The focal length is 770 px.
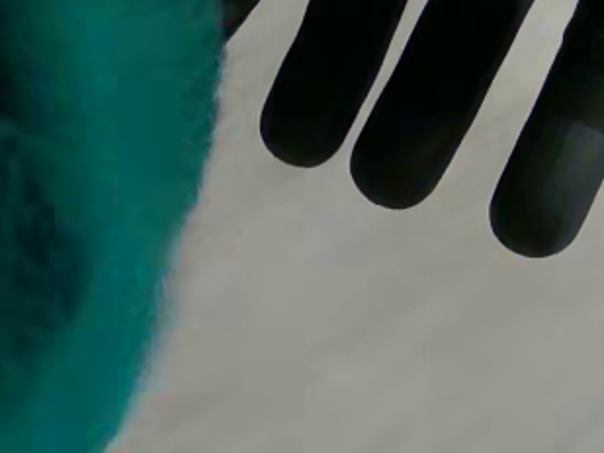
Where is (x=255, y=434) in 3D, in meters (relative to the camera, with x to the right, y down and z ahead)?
(-0.031, 0.139, 0.512)

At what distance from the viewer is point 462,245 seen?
0.518 metres

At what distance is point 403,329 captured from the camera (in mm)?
515

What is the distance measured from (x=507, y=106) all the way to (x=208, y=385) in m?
0.276

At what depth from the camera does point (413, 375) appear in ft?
1.680

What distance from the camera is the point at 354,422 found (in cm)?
51.1

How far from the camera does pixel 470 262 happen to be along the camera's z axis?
51.7cm

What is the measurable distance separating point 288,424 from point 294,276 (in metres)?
0.099

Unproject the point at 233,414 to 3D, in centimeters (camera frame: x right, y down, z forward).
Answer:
(-4.6, 12.6, 51.3)

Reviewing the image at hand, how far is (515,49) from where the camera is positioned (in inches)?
20.76

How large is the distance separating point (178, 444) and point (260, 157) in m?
0.200

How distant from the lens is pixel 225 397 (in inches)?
20.23

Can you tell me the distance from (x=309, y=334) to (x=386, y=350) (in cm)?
5.2

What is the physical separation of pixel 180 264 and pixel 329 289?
4.00 inches

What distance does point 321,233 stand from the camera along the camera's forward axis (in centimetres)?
52.0

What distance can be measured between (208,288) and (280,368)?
0.237ft

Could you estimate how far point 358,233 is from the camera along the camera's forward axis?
20.46 inches

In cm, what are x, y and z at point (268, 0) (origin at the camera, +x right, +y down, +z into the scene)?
(-2.3, -15.6, 53.4)
